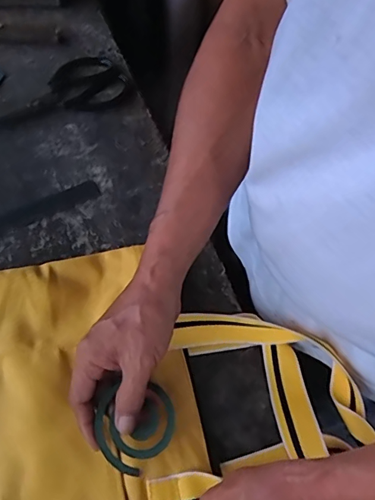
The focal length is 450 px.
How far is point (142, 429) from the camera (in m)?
0.37
